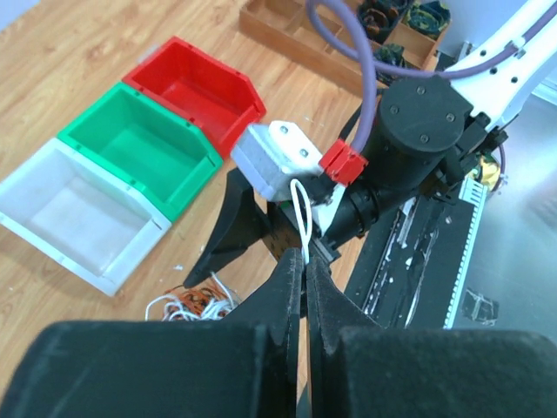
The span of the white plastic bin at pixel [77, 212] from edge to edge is 12.1 centimeters.
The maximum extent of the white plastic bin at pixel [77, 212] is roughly 18.5 centimeters.
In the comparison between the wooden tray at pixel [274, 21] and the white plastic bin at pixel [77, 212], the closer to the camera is the white plastic bin.
